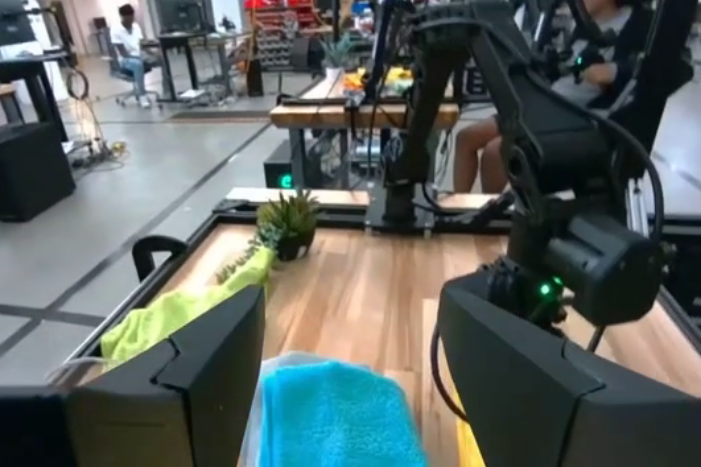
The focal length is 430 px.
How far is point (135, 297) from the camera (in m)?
0.649
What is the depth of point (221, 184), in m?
3.491
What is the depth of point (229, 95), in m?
5.605
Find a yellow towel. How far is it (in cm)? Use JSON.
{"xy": [152, 322], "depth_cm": 56.2}
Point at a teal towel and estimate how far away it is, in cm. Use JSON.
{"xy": [337, 416], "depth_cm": 39.2}
